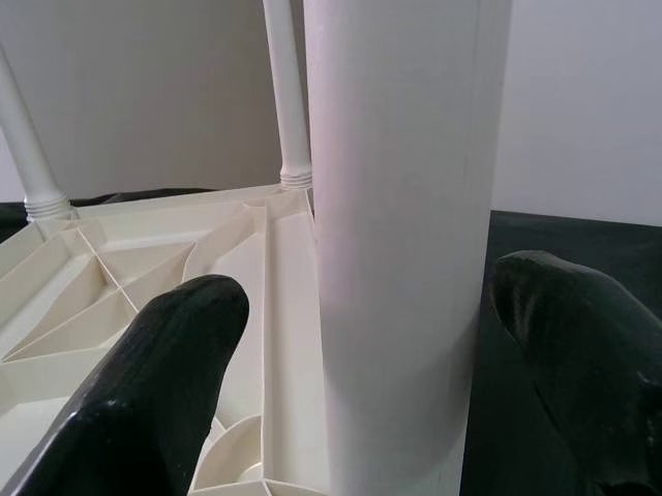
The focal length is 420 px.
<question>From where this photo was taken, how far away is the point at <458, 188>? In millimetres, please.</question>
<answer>77 mm</answer>
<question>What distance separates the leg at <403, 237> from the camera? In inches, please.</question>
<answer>3 in</answer>
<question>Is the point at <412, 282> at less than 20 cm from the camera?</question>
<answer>yes</answer>
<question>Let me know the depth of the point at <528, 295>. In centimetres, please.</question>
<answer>8 cm</answer>
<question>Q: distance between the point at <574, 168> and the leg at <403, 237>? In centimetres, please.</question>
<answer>35 cm</answer>
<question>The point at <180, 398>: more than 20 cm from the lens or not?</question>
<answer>no</answer>
